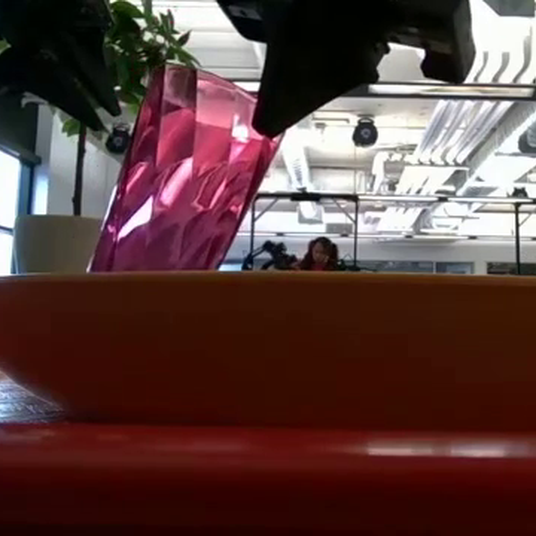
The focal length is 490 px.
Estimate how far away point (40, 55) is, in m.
0.43
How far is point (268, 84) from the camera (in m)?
0.29
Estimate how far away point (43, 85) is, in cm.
41.8
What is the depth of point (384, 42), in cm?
29.9
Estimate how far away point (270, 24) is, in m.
0.29
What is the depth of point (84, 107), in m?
0.44
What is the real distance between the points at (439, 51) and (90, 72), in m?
0.30
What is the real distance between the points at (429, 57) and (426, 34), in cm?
3.1
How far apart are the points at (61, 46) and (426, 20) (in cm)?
30.2
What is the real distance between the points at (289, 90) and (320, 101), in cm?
2.7
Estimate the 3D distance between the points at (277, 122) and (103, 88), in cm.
22.7
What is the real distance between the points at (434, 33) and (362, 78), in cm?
5.8
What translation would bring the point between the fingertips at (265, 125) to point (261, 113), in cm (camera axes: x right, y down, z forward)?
-0.2, -0.6, -0.4
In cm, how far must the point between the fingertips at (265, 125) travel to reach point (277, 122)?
0.8
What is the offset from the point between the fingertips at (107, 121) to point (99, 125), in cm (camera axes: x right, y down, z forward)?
-1.0, 0.3, 0.3
